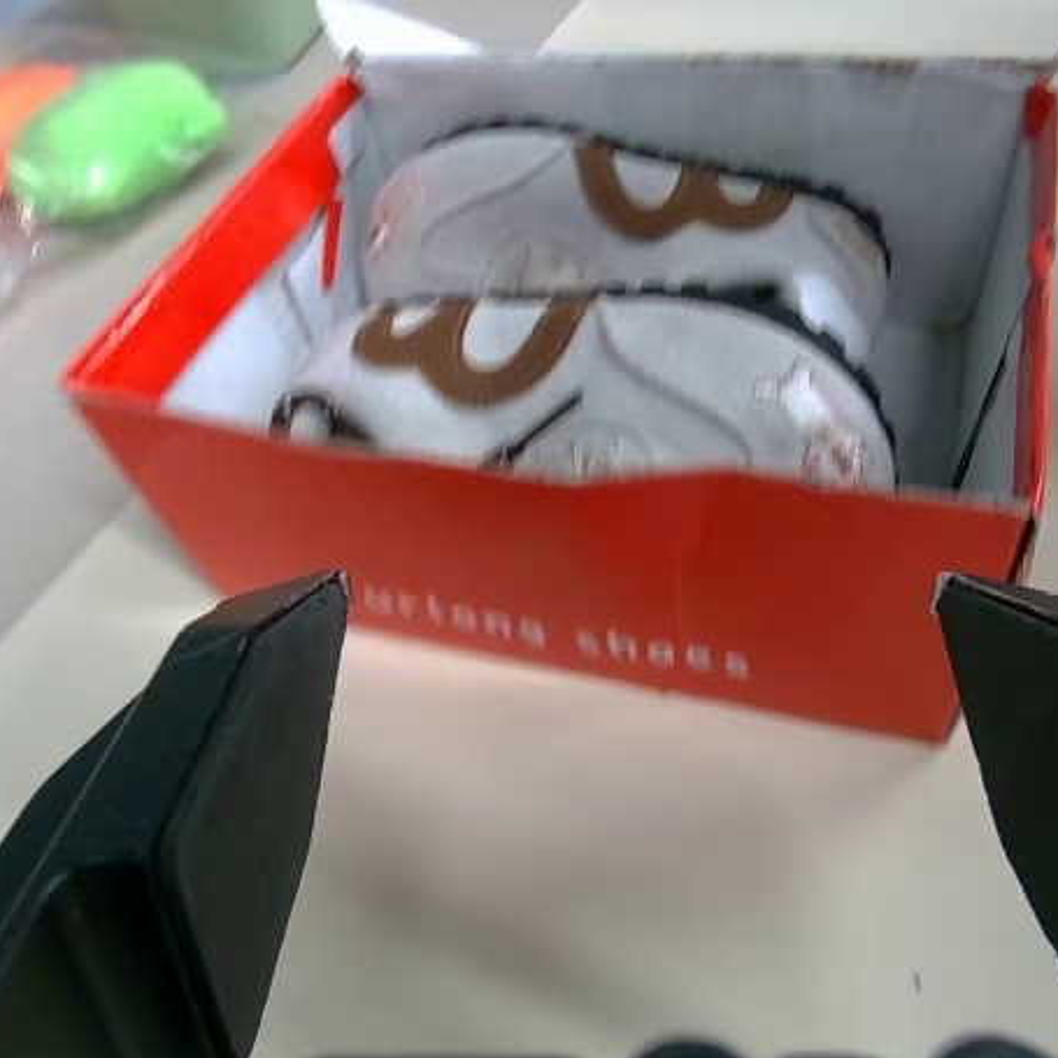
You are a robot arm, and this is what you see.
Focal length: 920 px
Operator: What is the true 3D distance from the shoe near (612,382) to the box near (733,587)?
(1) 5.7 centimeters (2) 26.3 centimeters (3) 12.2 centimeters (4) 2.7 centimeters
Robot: (1)
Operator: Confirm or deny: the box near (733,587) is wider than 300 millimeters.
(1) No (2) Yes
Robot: (1)
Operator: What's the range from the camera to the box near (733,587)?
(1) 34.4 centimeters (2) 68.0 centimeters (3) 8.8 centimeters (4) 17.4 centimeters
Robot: (4)
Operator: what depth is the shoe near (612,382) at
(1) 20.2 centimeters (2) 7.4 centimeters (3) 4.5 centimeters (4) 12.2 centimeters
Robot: (1)
